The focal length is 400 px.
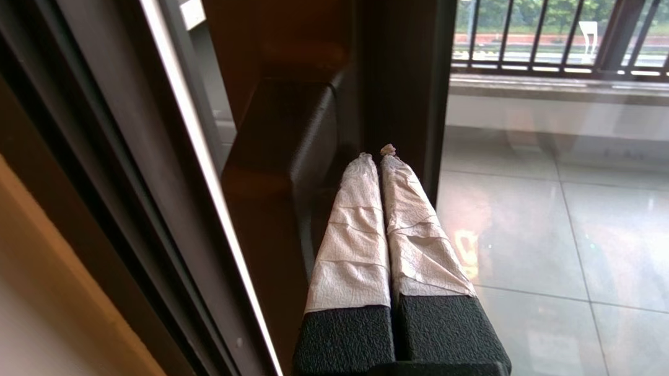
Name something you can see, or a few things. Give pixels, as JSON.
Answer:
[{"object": "dark bar handle", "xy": [310, 141]}]

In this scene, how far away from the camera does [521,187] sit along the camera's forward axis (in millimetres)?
1762

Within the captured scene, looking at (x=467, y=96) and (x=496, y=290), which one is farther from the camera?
(x=467, y=96)

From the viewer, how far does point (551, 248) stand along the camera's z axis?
1492 mm

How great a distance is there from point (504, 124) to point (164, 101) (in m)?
2.078

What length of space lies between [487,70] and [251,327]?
1.919 meters

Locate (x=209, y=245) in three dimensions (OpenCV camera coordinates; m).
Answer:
(-0.097, 0.045, 0.314)

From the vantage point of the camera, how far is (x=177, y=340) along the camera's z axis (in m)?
0.320

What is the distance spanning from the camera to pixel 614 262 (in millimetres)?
1424

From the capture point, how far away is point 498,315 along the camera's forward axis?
128.9 cm

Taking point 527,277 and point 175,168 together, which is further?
point 527,277

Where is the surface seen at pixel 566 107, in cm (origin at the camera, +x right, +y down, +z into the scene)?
(111.1, -38.6, 189.9)

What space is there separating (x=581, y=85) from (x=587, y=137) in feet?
0.848

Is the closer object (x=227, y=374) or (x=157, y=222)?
(x=157, y=222)

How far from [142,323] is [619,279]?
157.1 cm

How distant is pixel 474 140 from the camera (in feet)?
6.680

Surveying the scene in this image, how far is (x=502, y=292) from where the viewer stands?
4.440ft

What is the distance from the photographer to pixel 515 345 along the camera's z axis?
47.83 inches
